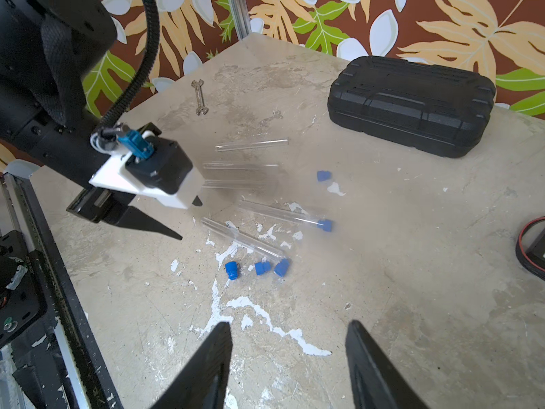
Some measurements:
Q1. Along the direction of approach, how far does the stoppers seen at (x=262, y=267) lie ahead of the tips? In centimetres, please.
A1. I'd say 18.1 centimetres.

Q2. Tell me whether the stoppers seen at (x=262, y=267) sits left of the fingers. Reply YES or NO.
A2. YES

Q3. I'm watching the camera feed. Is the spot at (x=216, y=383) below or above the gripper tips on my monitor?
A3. In the image, the spot at (x=216, y=383) is below the gripper tips.

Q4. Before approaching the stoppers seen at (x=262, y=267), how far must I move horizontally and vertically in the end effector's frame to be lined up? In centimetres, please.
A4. You'd move 3.6 centimetres to the left and 12.5 centimetres down.

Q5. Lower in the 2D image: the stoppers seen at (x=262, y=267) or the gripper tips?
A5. In the 2D image, the gripper tips appear lower than the stoppers seen at (x=262, y=267).

